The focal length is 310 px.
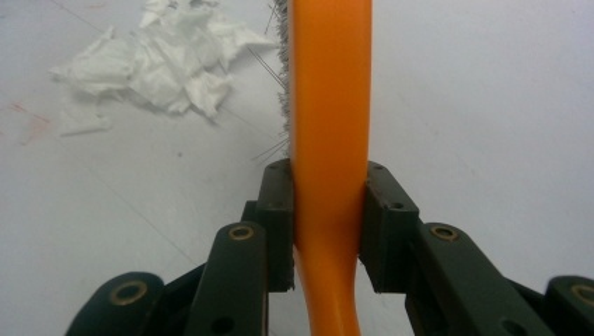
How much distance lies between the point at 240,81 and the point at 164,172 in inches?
3.56

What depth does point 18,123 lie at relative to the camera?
22.2cm

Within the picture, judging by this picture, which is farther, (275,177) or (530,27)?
(530,27)

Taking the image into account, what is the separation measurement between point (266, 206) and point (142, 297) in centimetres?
3.3

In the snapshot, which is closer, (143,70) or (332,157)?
(332,157)

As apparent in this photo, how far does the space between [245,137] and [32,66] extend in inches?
7.92

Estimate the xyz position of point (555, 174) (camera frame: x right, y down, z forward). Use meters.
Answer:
(0.164, 0.004, 0.191)

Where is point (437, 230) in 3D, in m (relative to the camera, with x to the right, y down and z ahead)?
(0.034, 0.015, 0.073)

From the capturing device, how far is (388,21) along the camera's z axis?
10.56 inches

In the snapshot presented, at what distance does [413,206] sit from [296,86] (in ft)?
0.147

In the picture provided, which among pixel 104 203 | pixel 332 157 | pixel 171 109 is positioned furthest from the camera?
pixel 171 109

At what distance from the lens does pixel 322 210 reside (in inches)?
3.52

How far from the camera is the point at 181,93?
0.757ft

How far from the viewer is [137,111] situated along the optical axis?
226mm

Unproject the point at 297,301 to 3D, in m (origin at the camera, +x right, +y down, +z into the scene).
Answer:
(0.001, 0.070, 0.158)

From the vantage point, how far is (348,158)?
87 millimetres

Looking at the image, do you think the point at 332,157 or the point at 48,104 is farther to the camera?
the point at 48,104

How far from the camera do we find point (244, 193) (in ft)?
0.622

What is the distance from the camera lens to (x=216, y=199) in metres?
0.188

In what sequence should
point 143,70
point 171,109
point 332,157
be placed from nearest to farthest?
point 332,157
point 171,109
point 143,70

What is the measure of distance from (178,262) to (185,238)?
0.014 metres

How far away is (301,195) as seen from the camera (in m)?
0.090

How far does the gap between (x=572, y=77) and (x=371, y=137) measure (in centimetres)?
16.7
